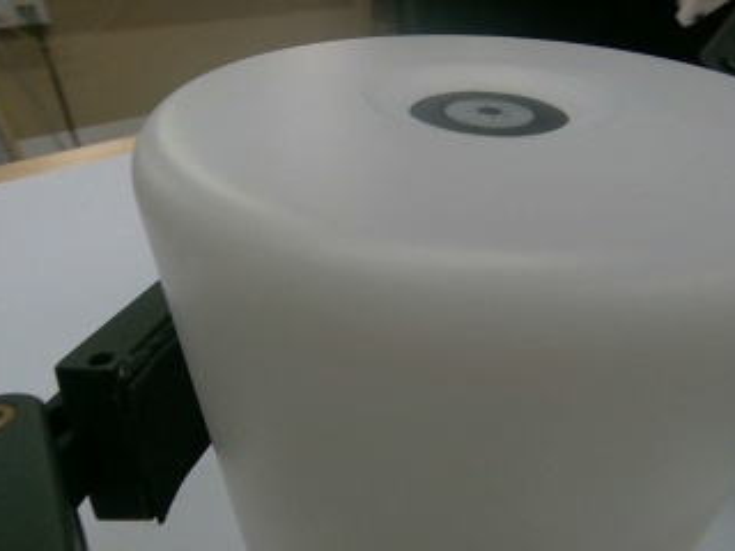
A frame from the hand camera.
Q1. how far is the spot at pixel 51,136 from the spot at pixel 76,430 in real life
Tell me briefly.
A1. About 160.2 cm.

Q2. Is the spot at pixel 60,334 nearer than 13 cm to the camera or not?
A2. No

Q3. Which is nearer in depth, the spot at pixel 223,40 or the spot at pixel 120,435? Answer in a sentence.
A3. I'd say the spot at pixel 120,435.

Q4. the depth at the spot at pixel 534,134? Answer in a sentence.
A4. Its depth is about 5.2 cm.

